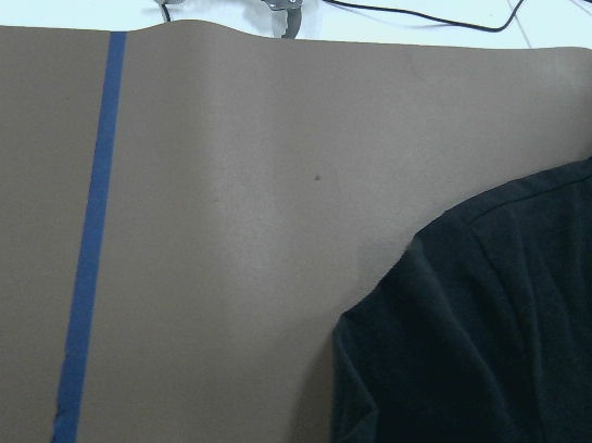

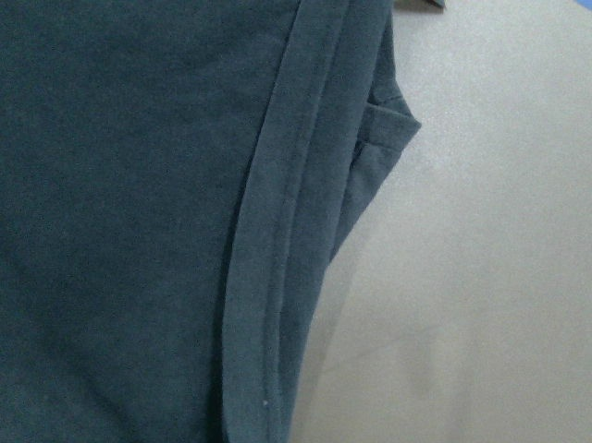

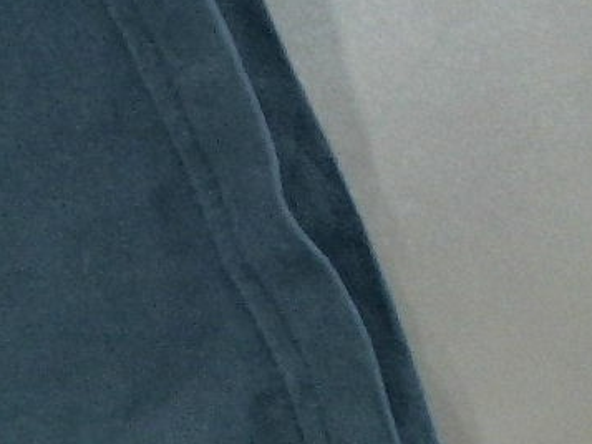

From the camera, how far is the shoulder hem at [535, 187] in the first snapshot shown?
Estimated at 31.6 cm.
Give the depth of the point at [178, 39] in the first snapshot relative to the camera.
Its depth is about 33.4 cm.
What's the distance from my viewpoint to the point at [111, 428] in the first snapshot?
The point at [111, 428] in the first snapshot sits about 21.9 cm away.
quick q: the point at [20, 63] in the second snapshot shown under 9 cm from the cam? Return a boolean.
false
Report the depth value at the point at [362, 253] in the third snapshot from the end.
Maybe 27.9 cm.
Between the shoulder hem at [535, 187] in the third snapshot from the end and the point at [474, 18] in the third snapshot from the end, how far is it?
I get 33.5 cm.
